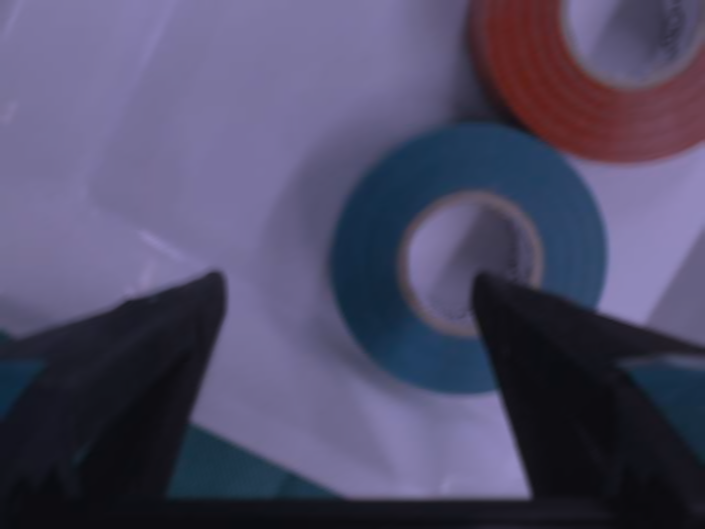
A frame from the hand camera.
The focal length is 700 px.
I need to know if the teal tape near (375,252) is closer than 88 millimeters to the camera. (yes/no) No.
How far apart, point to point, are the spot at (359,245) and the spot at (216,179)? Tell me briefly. roughly 47 millimeters
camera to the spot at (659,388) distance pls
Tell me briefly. Close to 95 millimeters.
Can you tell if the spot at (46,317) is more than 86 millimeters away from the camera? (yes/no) Yes.
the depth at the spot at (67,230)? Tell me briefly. Somewhere near 186 millimeters.
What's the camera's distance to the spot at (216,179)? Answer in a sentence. I'd say 199 millimeters.
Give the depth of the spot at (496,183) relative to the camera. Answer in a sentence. That's 183 millimeters.
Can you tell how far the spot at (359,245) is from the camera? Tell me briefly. 184 millimeters from the camera.
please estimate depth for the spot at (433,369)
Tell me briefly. Close to 187 millimeters.
